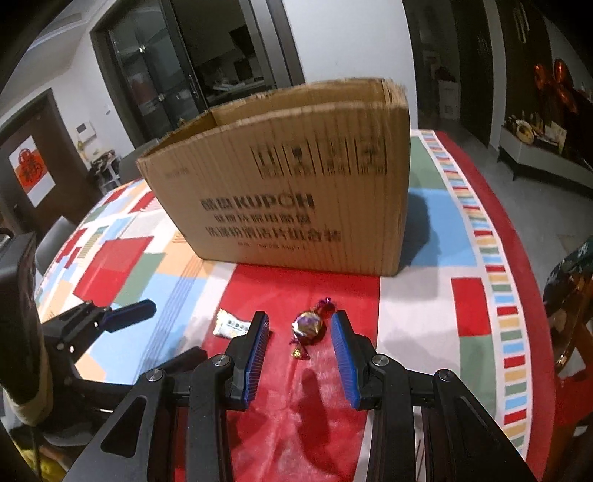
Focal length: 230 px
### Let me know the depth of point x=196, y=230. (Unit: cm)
22.1 cm or so.

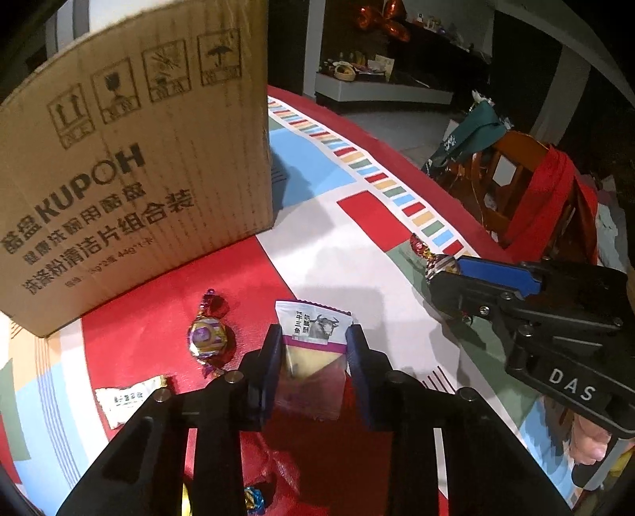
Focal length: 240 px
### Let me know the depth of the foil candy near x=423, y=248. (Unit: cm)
14.4 cm or so.

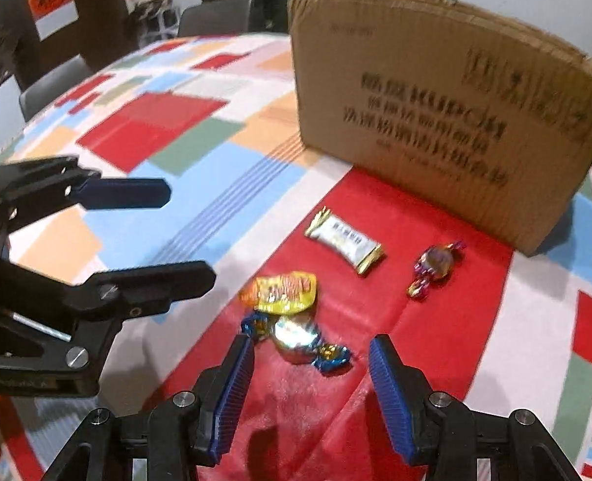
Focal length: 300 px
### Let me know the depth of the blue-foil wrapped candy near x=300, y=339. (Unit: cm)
15.7 cm or so.

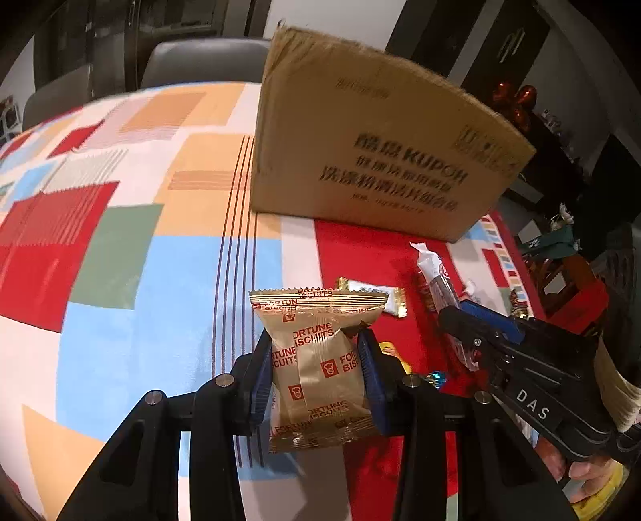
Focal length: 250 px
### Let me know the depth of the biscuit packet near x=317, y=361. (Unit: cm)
10.1 cm or so.

